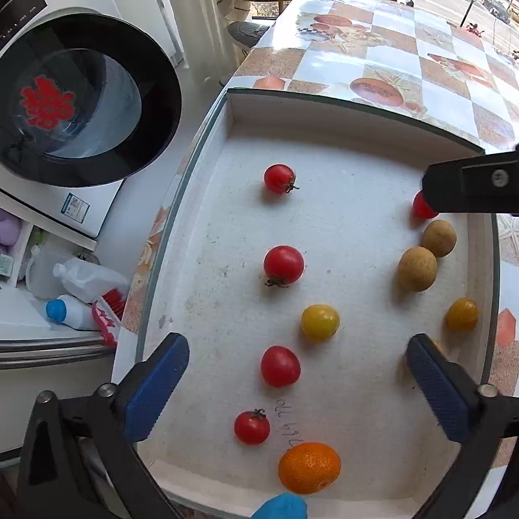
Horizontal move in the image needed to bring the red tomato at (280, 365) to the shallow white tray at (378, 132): right.
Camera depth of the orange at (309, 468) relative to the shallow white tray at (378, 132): closer.
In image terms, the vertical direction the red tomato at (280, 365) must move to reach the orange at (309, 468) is down.
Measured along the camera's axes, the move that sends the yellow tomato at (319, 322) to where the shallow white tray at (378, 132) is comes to 51 millimeters right, 133 millimeters up and 38 millimeters forward.
